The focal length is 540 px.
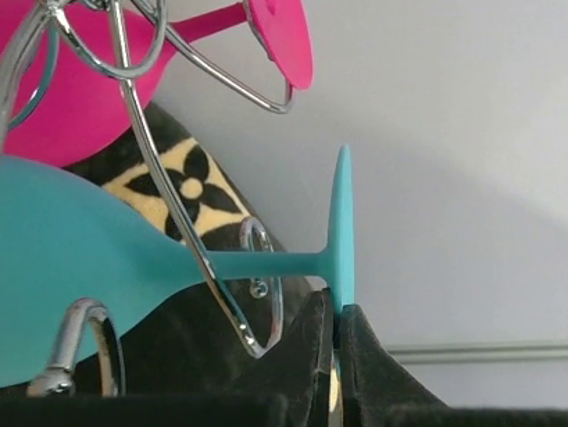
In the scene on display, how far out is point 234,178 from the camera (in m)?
0.648

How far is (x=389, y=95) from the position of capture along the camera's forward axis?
1.711ft

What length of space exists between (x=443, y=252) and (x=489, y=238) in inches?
2.62

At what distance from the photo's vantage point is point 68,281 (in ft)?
0.455

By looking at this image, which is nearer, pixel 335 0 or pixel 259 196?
pixel 335 0

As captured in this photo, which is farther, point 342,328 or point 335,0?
point 335,0

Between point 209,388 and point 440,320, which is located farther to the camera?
point 440,320

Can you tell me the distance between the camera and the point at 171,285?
150 mm

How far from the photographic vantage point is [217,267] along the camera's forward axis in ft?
0.506

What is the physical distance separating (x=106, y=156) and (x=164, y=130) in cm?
6.0

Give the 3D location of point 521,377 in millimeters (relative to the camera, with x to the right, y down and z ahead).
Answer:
(423, 292, 915)

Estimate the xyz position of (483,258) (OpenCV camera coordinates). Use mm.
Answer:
(275, 61, 721)

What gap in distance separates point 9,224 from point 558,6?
0.439 m

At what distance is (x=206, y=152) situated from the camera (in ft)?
1.841

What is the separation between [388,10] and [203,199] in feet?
0.759

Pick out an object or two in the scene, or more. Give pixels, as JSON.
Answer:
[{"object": "pink glass", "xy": [95, 107]}]

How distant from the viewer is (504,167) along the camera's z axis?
578mm

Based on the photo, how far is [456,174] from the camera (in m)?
0.597
